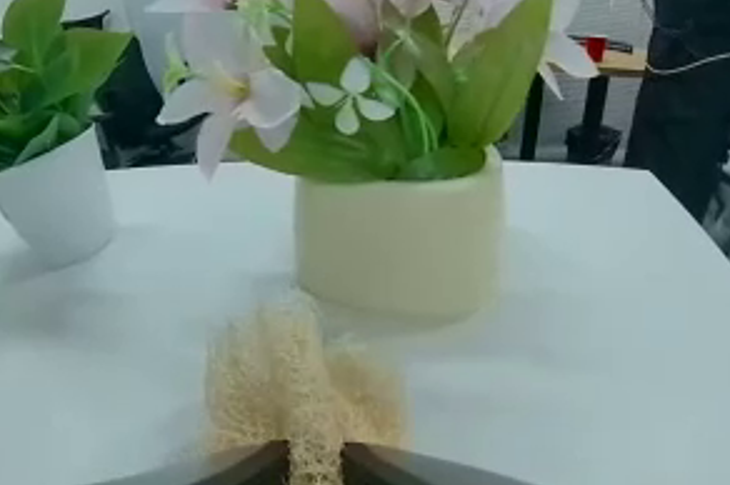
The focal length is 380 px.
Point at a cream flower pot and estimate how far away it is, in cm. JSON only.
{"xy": [401, 233], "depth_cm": 17.3}
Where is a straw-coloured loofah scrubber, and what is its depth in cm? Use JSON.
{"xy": [301, 381], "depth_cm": 10.7}
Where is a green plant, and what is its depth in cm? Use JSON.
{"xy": [43, 173], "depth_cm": 23.0}
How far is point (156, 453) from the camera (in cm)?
14.9
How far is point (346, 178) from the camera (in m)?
0.168
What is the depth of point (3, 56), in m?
0.205
